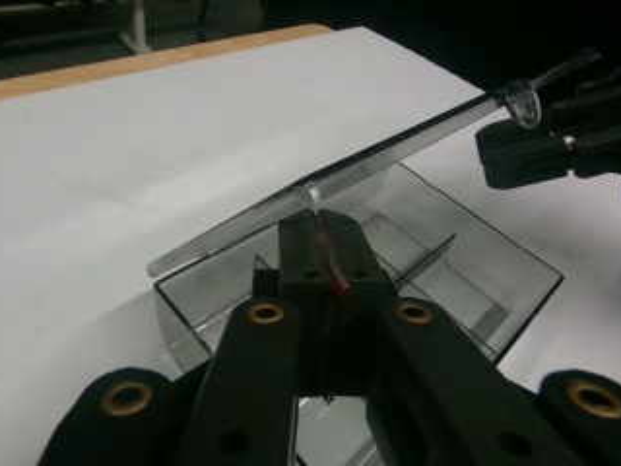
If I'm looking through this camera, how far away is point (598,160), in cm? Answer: 22.5 cm
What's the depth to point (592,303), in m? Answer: 0.303 m
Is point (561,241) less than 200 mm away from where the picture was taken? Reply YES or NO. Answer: NO
